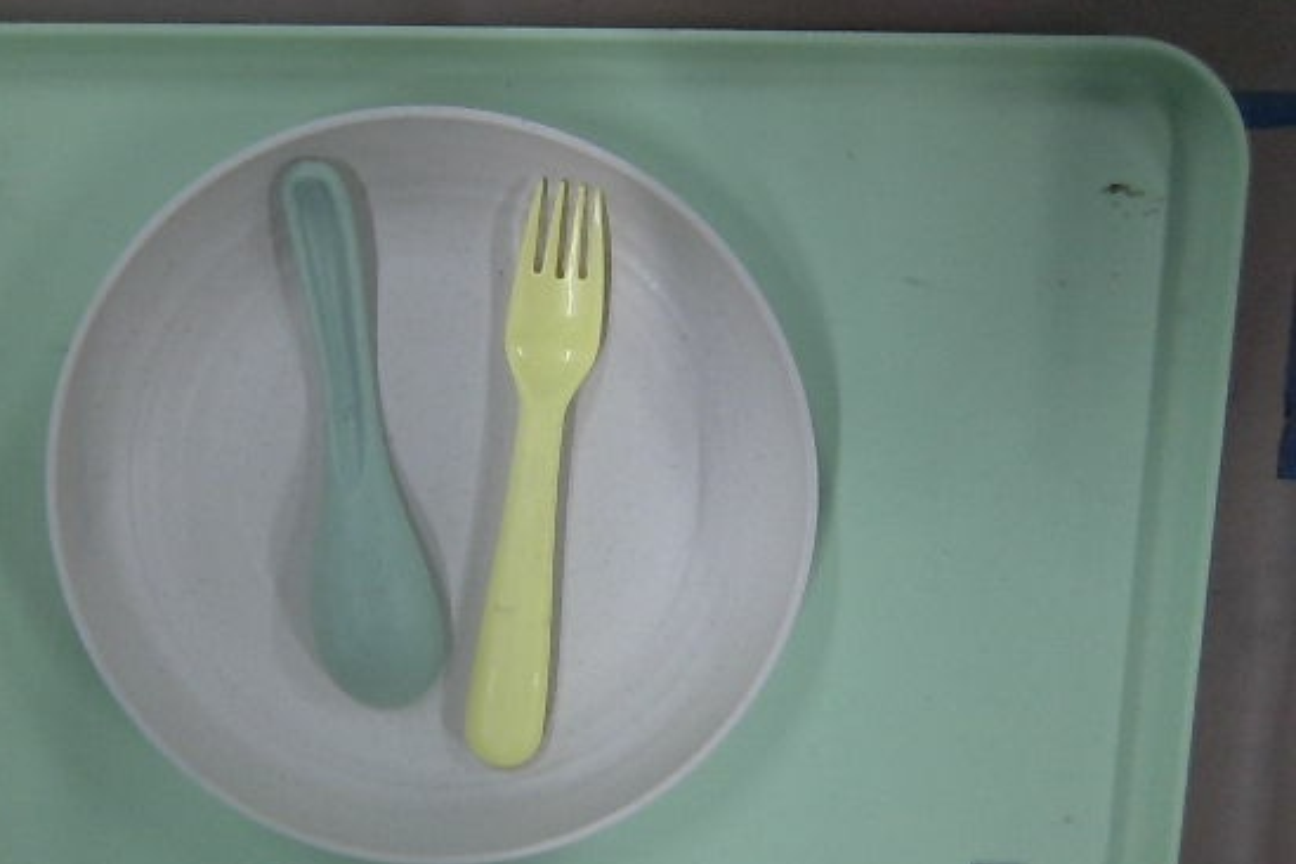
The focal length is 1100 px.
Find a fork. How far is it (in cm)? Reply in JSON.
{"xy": [553, 331], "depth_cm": 26.4}
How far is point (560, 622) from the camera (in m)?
0.289
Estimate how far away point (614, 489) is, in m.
0.283
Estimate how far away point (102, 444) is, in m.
0.268
